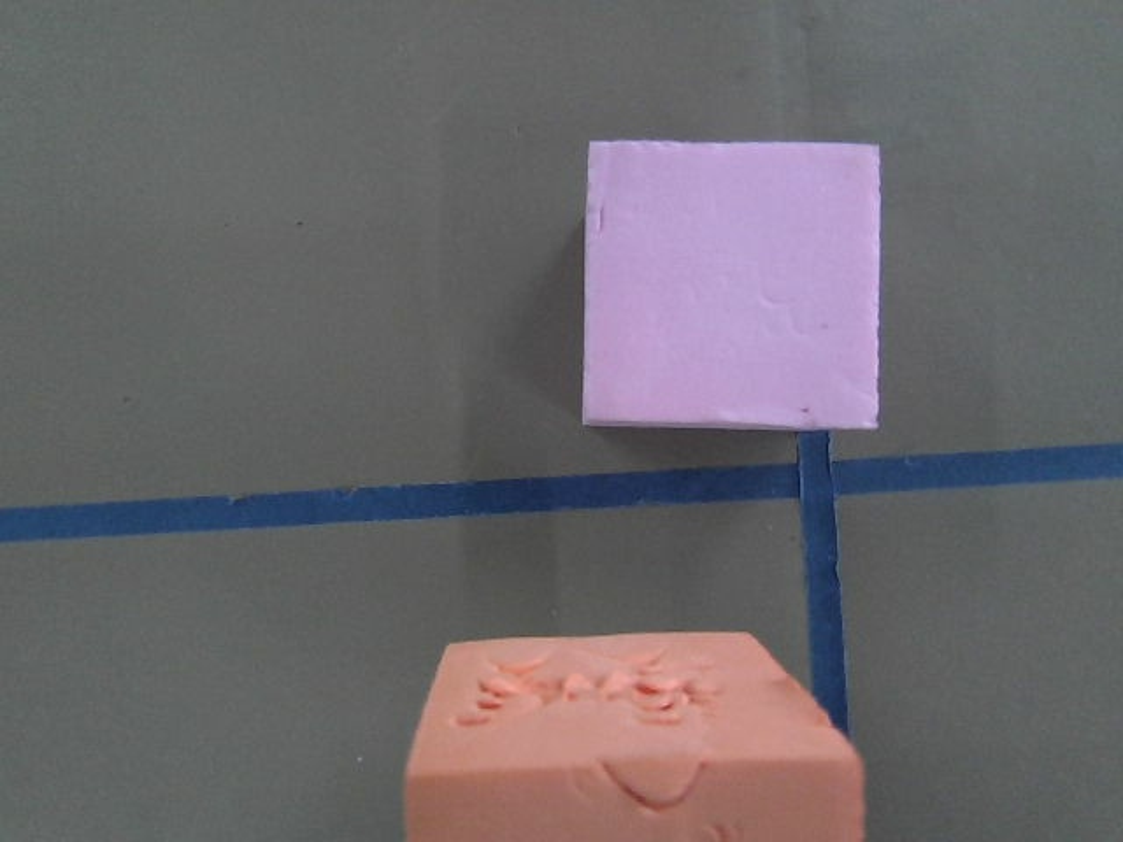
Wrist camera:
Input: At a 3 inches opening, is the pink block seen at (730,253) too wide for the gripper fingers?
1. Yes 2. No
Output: 2
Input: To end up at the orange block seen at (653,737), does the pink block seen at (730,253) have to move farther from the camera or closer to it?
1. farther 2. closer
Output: 2
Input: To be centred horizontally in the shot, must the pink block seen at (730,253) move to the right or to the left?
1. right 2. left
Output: 2
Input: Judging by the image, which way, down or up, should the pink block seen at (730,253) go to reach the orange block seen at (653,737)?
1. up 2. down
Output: 2
